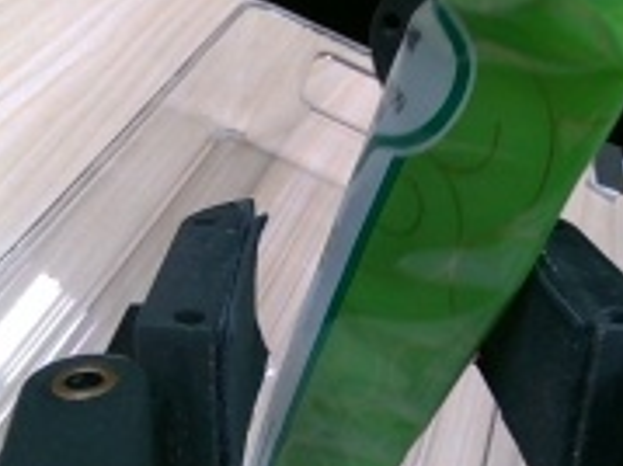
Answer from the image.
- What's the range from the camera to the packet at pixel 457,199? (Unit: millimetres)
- Maybe 91 mm.
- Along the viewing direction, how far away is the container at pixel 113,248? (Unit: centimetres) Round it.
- It's roughly 33 cm from the lens.
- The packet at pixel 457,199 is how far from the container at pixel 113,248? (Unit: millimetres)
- approx 263 mm
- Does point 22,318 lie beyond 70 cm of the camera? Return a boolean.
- false
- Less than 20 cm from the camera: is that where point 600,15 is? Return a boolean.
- true
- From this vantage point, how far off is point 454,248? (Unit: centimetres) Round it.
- Close to 9 cm.
